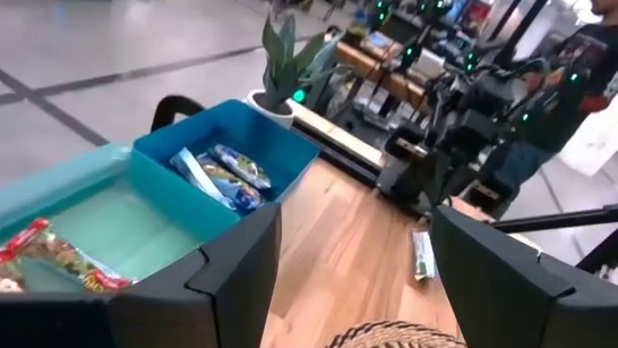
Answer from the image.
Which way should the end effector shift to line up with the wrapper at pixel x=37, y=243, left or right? Left.
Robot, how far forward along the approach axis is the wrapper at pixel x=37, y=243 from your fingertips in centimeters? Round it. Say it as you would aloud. Twenty centimetres.
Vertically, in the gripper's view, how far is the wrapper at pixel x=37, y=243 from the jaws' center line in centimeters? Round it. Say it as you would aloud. Fourteen centimetres down.
